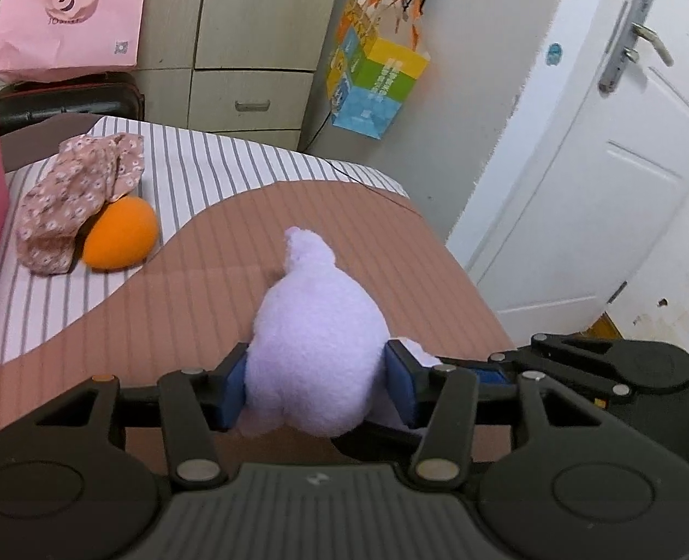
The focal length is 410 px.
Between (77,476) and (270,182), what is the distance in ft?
0.989

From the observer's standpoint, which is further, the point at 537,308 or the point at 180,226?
the point at 537,308

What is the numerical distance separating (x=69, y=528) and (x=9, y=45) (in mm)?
861

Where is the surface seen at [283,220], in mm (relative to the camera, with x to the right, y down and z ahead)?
(-45, -44, 299)

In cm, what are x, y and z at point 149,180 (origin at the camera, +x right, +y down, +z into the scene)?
(-15.1, -7.6, 28.6)

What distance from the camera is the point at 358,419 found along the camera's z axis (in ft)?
0.457

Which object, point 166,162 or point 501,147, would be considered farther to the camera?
point 501,147

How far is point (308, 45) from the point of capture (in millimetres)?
946

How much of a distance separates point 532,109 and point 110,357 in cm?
60.8

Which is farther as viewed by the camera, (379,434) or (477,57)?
(477,57)

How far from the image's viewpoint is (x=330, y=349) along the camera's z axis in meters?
0.138

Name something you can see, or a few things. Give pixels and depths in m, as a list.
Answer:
- bed (366, 248): 0.309 m
- floral cloth (79, 199): 0.179 m

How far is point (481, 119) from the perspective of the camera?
0.578m

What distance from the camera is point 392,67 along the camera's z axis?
623 mm

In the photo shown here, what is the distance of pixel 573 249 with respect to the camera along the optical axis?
86.5cm

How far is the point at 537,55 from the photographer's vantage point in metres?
0.463

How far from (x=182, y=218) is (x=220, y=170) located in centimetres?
7.2

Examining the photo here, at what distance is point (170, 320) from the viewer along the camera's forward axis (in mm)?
211
